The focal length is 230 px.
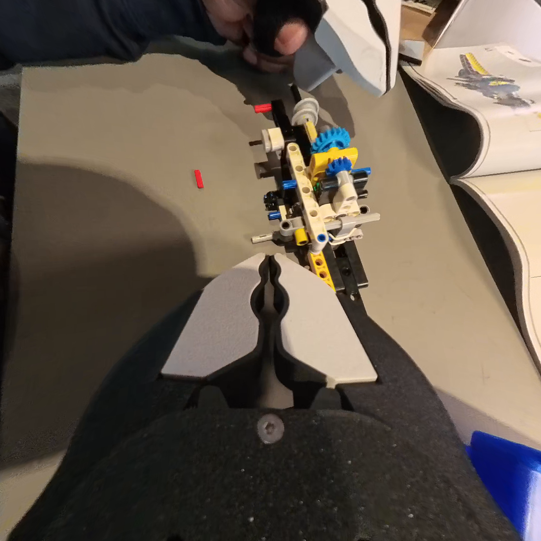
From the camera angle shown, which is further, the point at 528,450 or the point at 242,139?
the point at 242,139

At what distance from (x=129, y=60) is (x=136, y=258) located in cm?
20.4

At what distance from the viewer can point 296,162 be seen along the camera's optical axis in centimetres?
14.0

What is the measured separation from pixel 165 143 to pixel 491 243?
0.27m

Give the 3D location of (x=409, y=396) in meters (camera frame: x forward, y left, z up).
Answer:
(0.060, -0.037, -0.034)

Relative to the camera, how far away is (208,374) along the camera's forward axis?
64 millimetres

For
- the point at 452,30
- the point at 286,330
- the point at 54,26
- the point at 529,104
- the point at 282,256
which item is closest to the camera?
the point at 286,330

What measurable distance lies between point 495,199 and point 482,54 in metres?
0.19

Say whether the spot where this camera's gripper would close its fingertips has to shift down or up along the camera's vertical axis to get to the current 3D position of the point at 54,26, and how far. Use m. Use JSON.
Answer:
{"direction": "up", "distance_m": 0.194}

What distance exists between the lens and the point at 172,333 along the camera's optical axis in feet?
0.25

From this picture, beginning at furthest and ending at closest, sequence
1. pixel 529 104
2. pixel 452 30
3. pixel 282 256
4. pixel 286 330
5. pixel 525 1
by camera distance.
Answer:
pixel 525 1 → pixel 452 30 → pixel 529 104 → pixel 282 256 → pixel 286 330

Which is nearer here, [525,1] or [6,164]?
[6,164]

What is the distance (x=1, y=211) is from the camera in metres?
0.16

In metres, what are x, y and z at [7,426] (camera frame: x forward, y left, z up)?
(0.125, 0.144, -0.085)

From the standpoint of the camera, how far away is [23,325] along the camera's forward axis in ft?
0.46

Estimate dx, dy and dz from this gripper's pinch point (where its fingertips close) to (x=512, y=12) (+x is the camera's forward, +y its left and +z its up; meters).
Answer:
(0.119, -0.281, 0.291)

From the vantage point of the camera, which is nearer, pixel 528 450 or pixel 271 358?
pixel 528 450

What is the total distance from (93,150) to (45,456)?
20.7cm

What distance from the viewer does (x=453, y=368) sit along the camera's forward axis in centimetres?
14.3

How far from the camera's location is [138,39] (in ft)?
0.69

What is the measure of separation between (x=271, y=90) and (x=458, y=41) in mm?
217

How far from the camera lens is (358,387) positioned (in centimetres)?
6.2

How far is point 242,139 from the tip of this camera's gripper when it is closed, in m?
0.12

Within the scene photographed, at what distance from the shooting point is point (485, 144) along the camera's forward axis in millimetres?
157

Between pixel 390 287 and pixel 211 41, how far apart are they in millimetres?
269

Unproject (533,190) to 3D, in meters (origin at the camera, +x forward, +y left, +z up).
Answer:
(0.167, -0.194, 0.059)

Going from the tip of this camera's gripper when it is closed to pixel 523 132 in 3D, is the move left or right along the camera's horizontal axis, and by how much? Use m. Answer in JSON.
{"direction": "right", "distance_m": 0.176}
